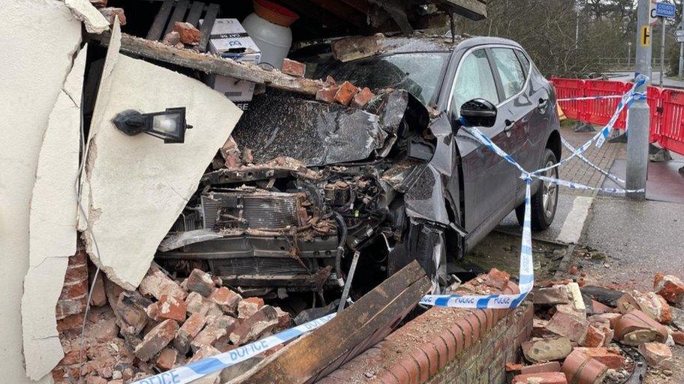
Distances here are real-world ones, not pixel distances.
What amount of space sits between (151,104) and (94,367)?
133 cm

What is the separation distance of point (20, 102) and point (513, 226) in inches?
217

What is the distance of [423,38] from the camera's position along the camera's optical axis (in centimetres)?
550

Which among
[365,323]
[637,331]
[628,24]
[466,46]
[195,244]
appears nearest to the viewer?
[365,323]

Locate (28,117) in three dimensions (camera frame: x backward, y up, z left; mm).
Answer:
(-2918, 335, 1407)

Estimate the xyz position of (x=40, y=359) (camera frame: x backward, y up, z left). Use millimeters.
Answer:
(-3011, -774, 1393)

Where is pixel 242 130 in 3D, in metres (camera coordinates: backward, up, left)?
(-4.29, 0.41, 0.65)

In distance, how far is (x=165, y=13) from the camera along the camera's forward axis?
489cm

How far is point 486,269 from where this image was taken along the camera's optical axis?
583 centimetres

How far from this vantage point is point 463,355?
3447 millimetres

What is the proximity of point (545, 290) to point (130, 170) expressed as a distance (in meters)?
2.89

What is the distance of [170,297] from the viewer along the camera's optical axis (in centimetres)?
322

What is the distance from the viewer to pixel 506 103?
5.52 meters

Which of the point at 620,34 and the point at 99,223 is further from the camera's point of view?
the point at 620,34

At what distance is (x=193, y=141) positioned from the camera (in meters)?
3.56

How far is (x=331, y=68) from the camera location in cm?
540

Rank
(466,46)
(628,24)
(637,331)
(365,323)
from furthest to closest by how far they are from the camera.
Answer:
1. (628,24)
2. (466,46)
3. (637,331)
4. (365,323)

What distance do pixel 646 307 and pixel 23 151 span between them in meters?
4.02

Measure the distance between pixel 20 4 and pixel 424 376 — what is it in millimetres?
2482

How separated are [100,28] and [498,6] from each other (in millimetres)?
14964

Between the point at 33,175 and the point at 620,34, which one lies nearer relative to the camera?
the point at 33,175

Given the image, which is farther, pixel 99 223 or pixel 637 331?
pixel 637 331

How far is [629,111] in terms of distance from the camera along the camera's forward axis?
8.53 metres
